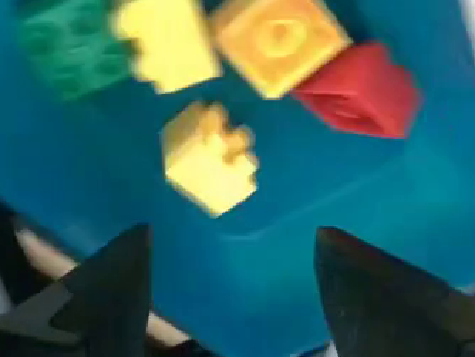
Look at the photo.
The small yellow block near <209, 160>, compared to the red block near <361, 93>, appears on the left side in the image.
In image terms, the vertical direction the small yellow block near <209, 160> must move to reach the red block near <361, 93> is up.
